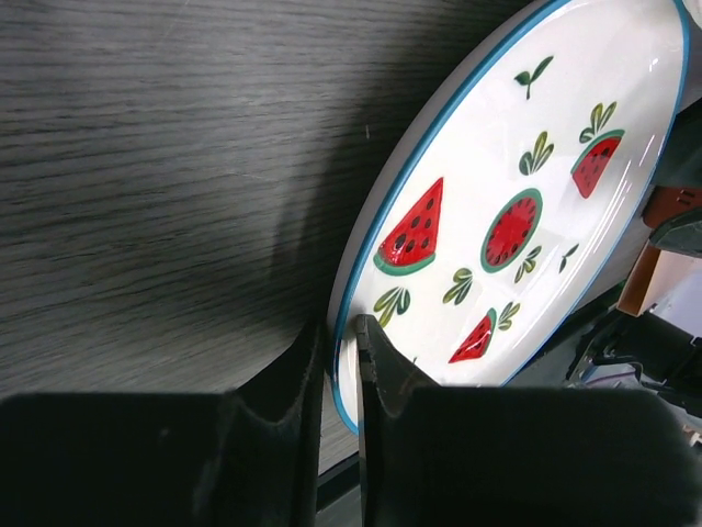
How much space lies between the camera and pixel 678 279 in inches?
18.57

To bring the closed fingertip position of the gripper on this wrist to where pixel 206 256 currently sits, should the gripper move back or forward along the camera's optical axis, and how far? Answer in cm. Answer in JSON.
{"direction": "back", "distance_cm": 4.1}

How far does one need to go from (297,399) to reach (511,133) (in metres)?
0.115

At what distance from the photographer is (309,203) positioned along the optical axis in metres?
0.120

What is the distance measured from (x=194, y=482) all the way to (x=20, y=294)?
7.8 cm

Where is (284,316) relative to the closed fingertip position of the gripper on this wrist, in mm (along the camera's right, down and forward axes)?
(-18, -2, -11)

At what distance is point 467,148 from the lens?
0.135 m

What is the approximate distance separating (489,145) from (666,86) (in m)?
0.104

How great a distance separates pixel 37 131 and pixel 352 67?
6.8 centimetres

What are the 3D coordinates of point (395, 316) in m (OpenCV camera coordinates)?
(0.016, 0.019, 0.158)

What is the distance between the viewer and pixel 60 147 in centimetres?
7.7

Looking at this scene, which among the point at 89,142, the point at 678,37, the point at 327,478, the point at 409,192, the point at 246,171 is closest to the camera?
the point at 89,142

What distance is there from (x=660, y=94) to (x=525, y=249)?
0.282ft

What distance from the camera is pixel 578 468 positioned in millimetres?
31

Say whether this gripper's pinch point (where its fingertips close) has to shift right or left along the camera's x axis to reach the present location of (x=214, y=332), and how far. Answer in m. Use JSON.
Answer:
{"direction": "left", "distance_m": 0.036}

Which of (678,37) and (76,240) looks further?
(678,37)

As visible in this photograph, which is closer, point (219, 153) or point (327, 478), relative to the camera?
point (219, 153)

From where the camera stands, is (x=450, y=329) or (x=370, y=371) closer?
(x=370, y=371)

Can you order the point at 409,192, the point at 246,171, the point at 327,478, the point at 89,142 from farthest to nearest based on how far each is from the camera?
the point at 327,478, the point at 409,192, the point at 246,171, the point at 89,142

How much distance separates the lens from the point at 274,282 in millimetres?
127

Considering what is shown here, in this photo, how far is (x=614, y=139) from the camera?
19.4 centimetres

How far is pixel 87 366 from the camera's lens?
0.103m

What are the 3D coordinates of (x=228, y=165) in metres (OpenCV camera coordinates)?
(-0.028, -0.023, 0.099)

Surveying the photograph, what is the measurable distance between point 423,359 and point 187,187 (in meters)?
0.134

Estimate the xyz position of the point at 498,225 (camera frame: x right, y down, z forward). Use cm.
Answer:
(5.9, -1.6, 17.3)

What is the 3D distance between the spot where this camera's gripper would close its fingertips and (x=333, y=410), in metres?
0.061

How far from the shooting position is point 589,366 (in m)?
0.475
